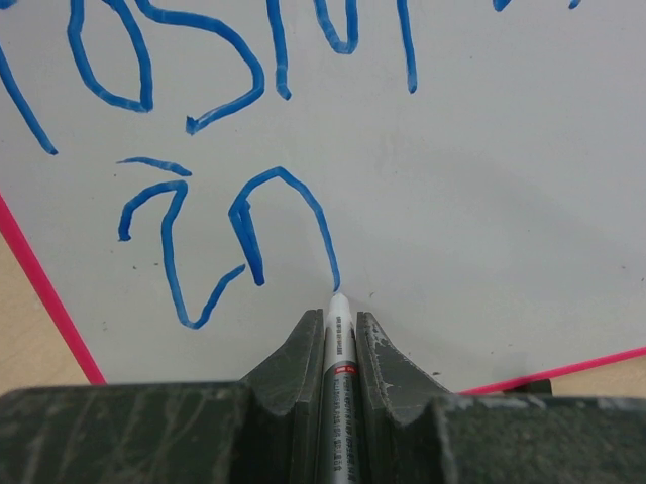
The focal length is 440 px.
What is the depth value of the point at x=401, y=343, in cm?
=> 21.2 cm
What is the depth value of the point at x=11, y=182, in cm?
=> 14.5 cm
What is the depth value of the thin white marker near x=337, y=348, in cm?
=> 11.9 cm
